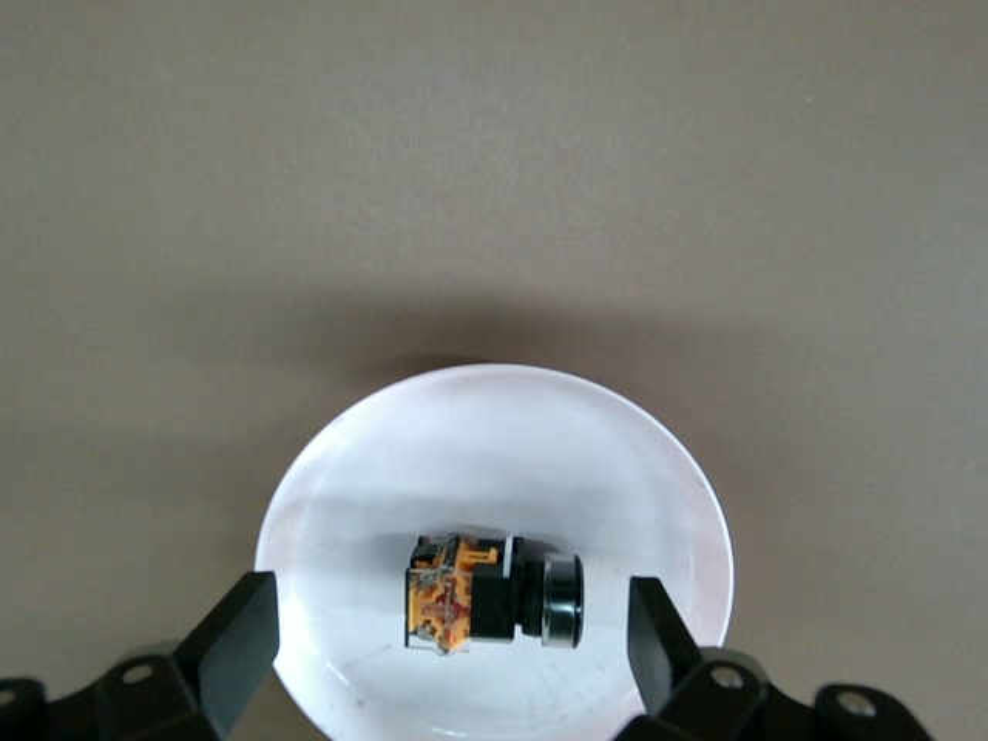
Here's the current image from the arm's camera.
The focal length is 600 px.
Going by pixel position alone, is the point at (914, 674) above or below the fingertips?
In the camera image, the point at (914, 674) is below the fingertips.
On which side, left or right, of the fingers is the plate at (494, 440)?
It's right for the plate at (494, 440).
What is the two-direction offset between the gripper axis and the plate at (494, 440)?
Go 1.0 cm to the right and 2.5 cm up.
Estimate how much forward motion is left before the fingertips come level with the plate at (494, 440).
It's 7.4 cm.
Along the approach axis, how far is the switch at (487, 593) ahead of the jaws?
Around 5.1 cm to go.
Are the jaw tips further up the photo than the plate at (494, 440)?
No.
